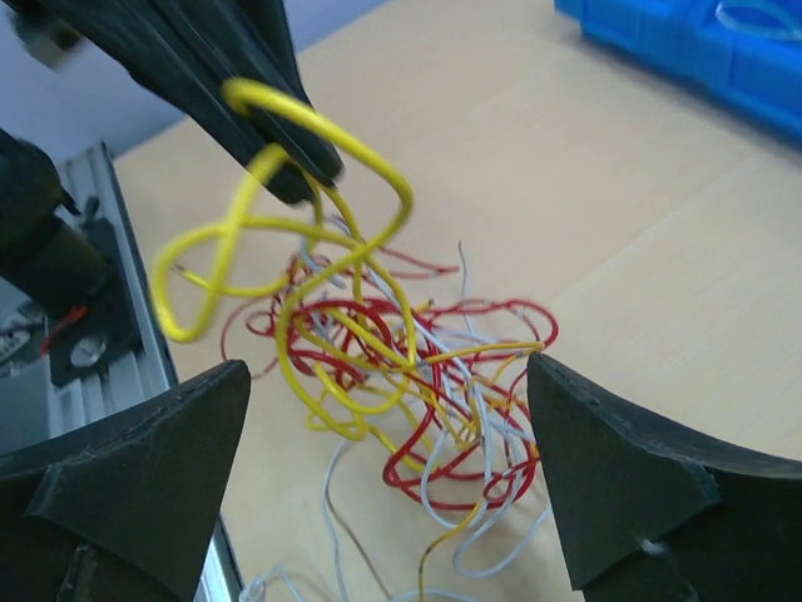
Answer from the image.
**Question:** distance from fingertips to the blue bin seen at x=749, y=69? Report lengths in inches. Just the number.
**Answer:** 12.6

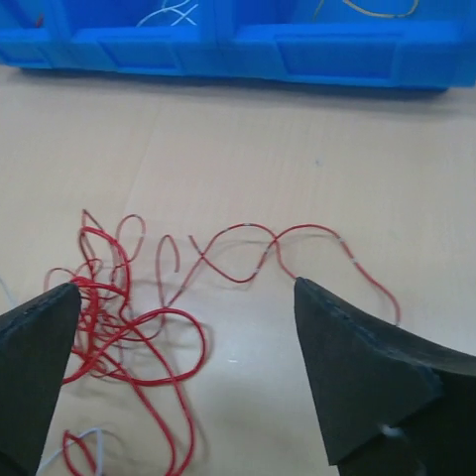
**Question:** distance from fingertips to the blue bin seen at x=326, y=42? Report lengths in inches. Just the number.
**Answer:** 6.9

